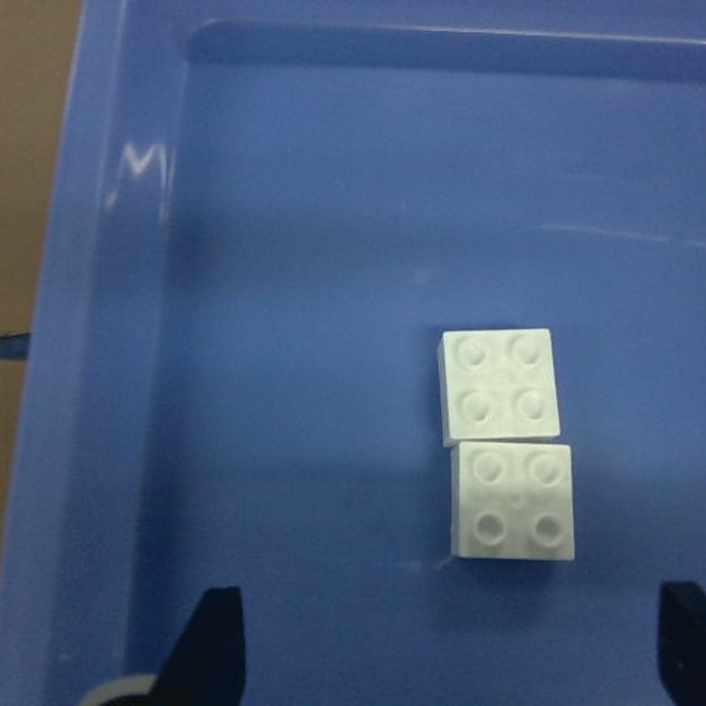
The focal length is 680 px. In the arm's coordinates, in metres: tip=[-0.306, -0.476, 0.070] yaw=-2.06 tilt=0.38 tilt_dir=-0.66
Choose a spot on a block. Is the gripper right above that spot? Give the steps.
Block: pixel (512, 489)
Spot straight below the gripper: (420, 583)
Error right in the image ≈ 0.028 m
Error up in the image ≈ 0.028 m
Image right, in the arm's axes = (cos(yaw), sin(yaw)) = (cos(-2.06), sin(-2.06)) = (-0.470, -0.883)
Image up, in the arm's axes = (-sin(yaw), cos(yaw)) = (0.883, -0.470)
Move = error right * image right + error up * image up = 0.028 * (-0.470, -0.883) + 0.028 * (0.883, -0.470) = (0.012, -0.038) m
Goal = tip + move = (-0.306, -0.476) + (0.012, -0.038) = (-0.294, -0.514) m
Distance to move = sqrt(0.012^2 + (-0.038)^2) = 0.040 m
Lined up (within 0.02 m)? 0.040 >= 0.02, so no
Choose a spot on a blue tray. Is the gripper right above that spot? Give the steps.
Blue tray: pixel (306, 187)
Spot straight below the gripper: (420, 583)
Error right in the image ≈ -0.039 m
Error up in the image ≈ 0.140 m
Image right, in the arm's axes = (cos(yaw), sin(yaw)) = (cos(-2.06), sin(-2.06)) = (-0.470, -0.883)
Image up, in the arm's axes = (-sin(yaw), cos(yaw)) = (0.883, -0.470)
Move = error right * image right + error up * image up = -0.039 * (-0.470, -0.883) + 0.140 * (0.883, -0.470) = (0.142, -0.031) m
Goal = tip + move = (-0.306, -0.476) + (0.142, -0.031) = (-0.164, -0.507) m
Distance to move = sqrt(0.142^2 + (-0.031)^2) = 0.145 m
Lined up (within 0.02 m)? 0.145 >= 0.02, so no
